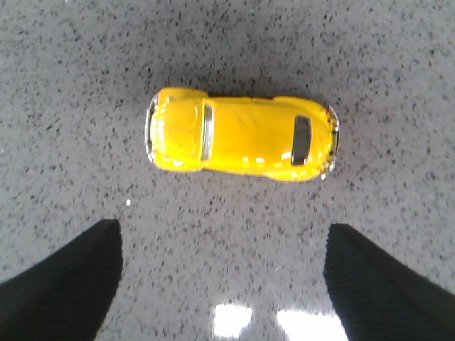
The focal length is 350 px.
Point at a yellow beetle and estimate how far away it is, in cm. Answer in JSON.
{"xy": [242, 136], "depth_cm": 18.1}
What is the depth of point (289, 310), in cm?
22.1
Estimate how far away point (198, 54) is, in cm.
21.4
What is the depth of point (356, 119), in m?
0.209
